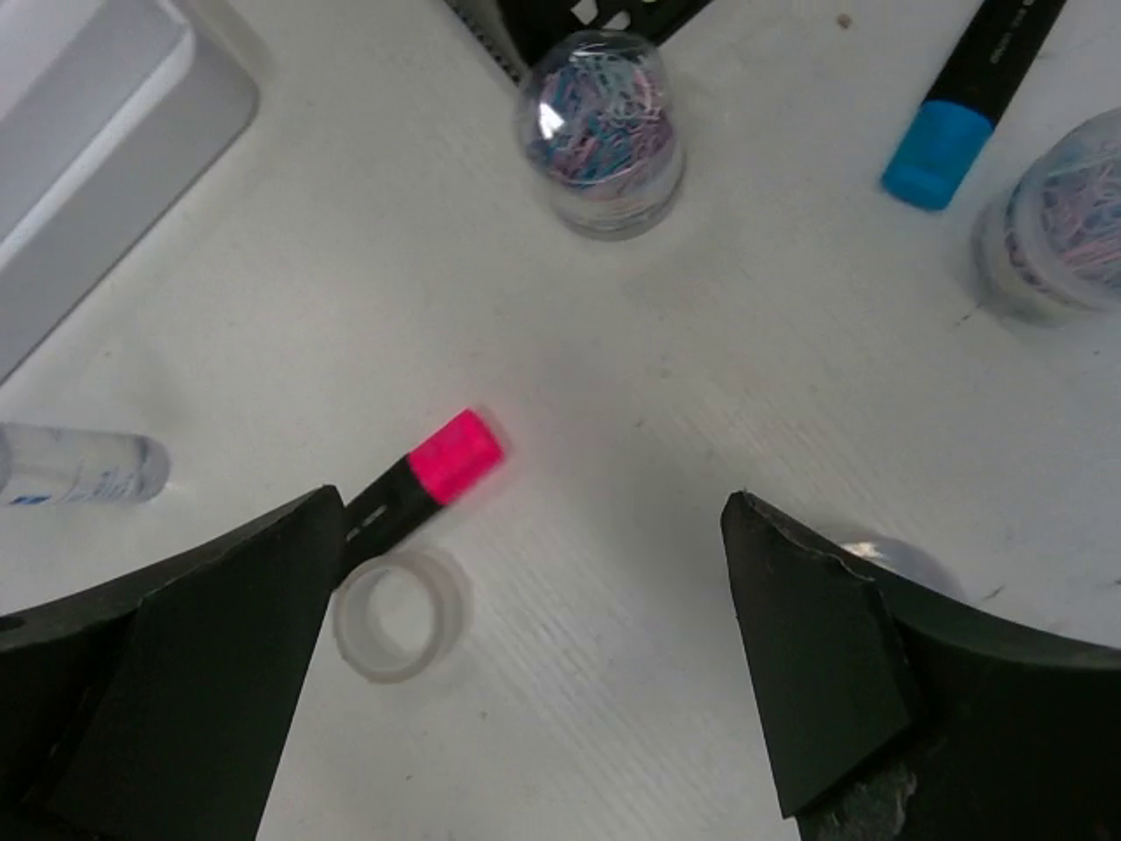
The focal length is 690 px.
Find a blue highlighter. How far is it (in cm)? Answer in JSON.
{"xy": [971, 95], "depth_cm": 25.0}
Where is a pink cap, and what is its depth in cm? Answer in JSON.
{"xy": [461, 454], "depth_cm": 28.0}
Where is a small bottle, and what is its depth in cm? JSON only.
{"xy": [48, 465], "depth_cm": 27.5}
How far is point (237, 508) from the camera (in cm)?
31.6
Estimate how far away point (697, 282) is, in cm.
28.0
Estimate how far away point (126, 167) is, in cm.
30.2
